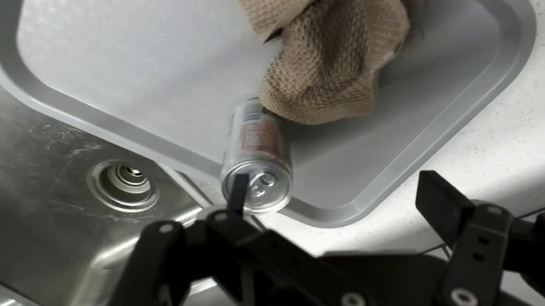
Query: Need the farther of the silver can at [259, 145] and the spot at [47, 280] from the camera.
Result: The spot at [47, 280].
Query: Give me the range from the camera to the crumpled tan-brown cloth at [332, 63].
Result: 24.8 cm.
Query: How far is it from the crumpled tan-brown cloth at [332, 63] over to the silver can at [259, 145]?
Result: 8.8 cm.
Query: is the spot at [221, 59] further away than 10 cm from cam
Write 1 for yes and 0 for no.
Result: 1
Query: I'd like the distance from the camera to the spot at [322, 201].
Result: 38.4 cm.
